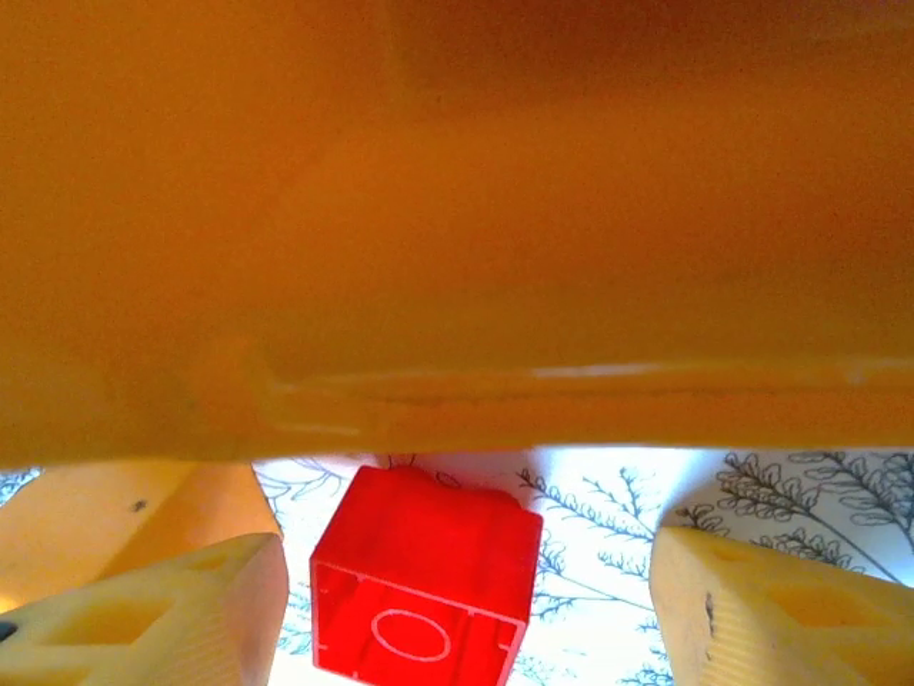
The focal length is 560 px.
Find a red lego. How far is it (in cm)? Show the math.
Location: (423, 565)
Opposite edges: (310, 564), (532, 596)
Size in pixels = sqrt((532 - 310)^2 + (596 - 564)^2) = 224 px
Real size ≈ 3.2 cm
Depth = focal length * real size / size in pixels = 560 * 3.2 / 224 = 8.0 cm
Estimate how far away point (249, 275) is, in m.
0.087
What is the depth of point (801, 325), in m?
0.070
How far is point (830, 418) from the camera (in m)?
0.074
